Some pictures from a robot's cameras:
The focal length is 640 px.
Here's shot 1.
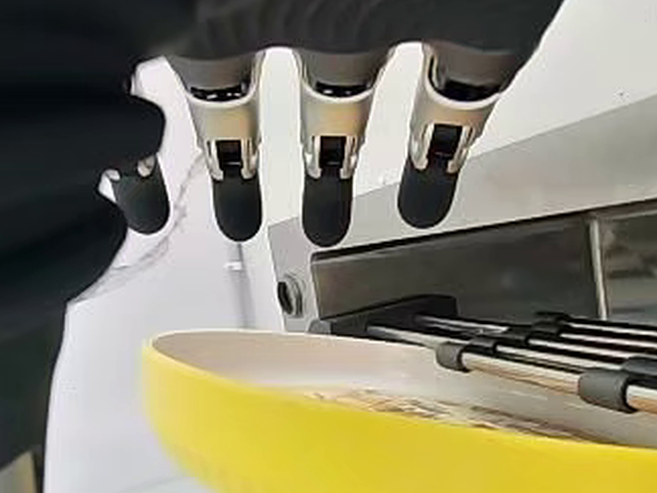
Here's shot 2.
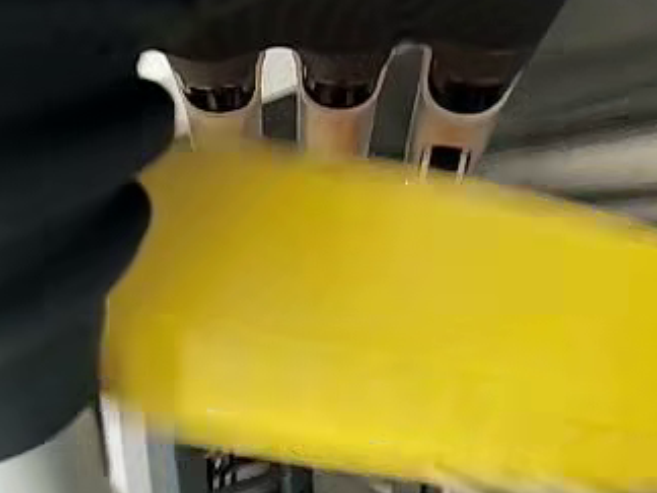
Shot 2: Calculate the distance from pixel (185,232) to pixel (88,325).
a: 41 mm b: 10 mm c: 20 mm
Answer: a: 41 mm
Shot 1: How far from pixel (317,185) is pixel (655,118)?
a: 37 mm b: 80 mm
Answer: b: 80 mm
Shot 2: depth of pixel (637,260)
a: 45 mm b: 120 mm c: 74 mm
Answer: b: 120 mm
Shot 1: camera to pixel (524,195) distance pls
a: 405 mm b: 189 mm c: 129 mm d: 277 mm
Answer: b: 189 mm
